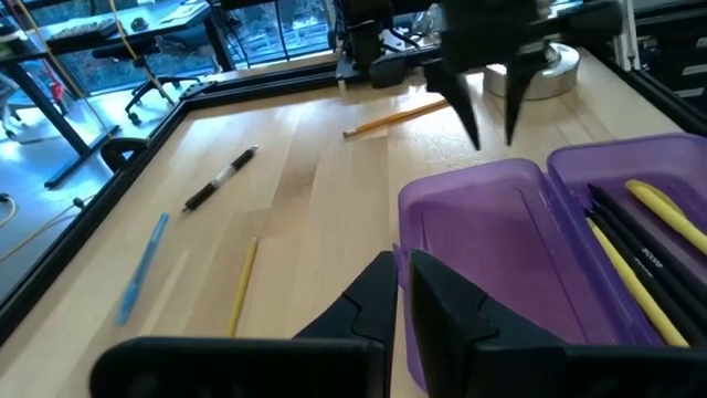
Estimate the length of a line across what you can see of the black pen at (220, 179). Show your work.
True size ≈ 14.1 cm
Opposite edges: (183, 212), (258, 147)
Size in the image = √((258 − 183)² + (212 − 147)²) = 99 px
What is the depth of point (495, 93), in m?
0.517
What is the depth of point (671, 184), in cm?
32.9
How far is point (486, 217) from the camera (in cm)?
34.5
